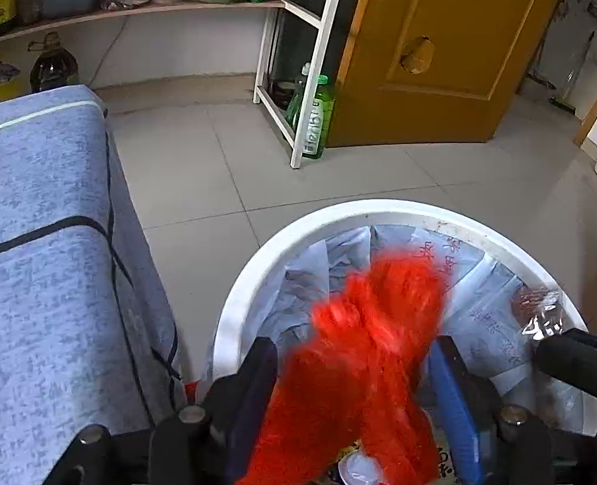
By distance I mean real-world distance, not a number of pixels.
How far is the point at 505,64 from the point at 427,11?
458mm

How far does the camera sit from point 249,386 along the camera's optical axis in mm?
93

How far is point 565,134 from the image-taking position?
1.849 meters

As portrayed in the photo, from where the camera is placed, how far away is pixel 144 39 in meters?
0.900

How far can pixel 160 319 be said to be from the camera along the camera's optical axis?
0.947 feet

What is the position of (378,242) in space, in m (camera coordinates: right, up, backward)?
(0.056, 0.000, -0.248)

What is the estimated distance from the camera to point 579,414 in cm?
15.6

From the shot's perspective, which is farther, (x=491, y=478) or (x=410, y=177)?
(x=410, y=177)

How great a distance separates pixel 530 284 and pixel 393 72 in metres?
0.869

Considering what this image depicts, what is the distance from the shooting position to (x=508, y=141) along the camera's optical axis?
1420mm

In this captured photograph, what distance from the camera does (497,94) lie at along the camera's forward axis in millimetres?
1124

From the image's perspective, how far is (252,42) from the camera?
1054 mm

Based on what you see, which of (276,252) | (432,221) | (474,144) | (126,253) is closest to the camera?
(276,252)

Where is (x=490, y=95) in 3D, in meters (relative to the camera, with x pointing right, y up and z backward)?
(0.696, 0.558, -1.115)

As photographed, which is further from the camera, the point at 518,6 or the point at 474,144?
the point at 474,144

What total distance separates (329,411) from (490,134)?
1523mm

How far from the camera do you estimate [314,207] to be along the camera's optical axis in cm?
86.1

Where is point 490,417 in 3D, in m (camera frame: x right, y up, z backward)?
(0.044, -0.042, -0.069)

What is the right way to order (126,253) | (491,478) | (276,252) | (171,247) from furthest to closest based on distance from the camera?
(171,247) → (126,253) → (276,252) → (491,478)

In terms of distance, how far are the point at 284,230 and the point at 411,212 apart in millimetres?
94

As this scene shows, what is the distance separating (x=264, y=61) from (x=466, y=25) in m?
0.660

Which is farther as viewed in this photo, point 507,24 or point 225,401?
point 507,24

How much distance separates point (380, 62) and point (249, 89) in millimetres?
488
